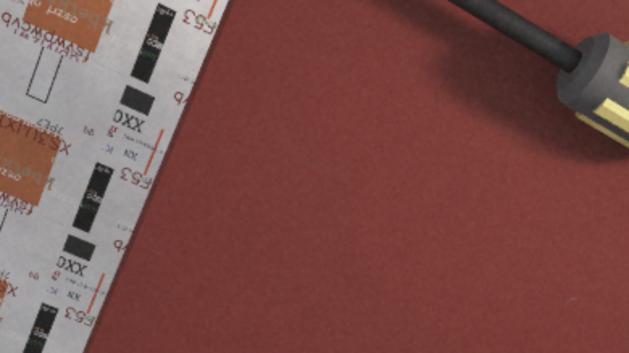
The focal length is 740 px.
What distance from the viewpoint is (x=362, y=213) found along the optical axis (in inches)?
9.39

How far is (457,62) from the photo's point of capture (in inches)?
8.86

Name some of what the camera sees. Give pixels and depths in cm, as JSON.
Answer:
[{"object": "screwdriver", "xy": [602, 79], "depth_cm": 20.1}]

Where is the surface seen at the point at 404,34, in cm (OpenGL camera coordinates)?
(2.7, 4.3, -22.3)

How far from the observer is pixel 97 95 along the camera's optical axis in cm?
119.0

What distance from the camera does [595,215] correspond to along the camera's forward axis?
0.777 ft

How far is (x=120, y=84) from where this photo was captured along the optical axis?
1185mm

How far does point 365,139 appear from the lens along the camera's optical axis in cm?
23.2

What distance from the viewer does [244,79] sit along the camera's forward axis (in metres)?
0.228

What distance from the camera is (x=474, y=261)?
9.53 inches

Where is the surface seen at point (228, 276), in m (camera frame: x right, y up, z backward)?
(-0.028, -0.033, -0.245)
